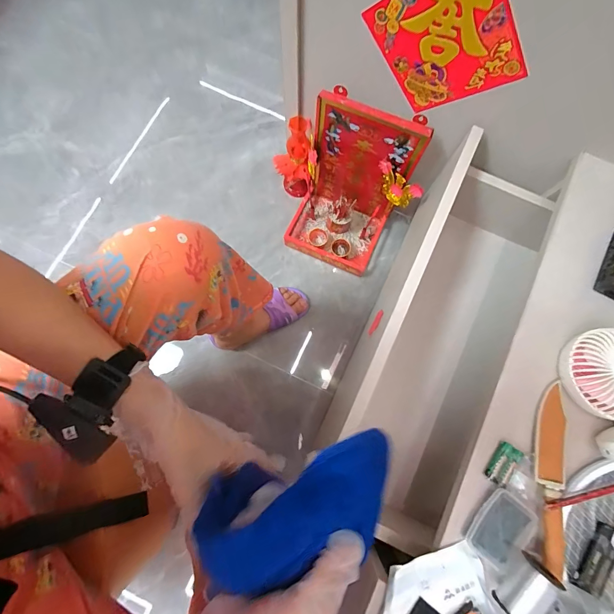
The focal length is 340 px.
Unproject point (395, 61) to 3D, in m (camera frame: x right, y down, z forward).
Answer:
(0.134, -0.372, 0.513)

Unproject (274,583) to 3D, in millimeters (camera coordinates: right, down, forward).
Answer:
(-22, 183, 224)

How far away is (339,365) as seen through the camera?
2.564ft

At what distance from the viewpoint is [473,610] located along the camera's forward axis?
367 mm

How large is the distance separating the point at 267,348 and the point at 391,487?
38.3 cm

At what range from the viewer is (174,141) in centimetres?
88.3

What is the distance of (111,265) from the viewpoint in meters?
0.33

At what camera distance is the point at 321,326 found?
80.4 cm

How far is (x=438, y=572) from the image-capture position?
384mm

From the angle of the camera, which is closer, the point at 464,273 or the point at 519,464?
the point at 519,464

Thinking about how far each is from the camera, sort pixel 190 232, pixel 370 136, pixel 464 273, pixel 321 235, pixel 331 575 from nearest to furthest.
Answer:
pixel 331 575, pixel 190 232, pixel 370 136, pixel 464 273, pixel 321 235

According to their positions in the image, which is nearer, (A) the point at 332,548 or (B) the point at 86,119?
(A) the point at 332,548

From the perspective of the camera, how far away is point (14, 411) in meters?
0.35

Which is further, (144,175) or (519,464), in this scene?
(144,175)

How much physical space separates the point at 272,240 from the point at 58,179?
58.8 centimetres

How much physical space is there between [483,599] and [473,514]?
0.08m

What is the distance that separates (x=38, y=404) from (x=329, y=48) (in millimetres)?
700

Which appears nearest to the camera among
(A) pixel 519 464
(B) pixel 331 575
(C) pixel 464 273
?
(B) pixel 331 575

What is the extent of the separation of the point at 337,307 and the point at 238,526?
606 millimetres

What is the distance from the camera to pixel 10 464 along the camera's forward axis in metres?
0.36

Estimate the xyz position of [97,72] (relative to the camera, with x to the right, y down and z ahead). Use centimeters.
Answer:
(-63.3, -70.7, 102.3)

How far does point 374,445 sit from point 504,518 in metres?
0.27

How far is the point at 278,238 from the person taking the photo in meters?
0.84
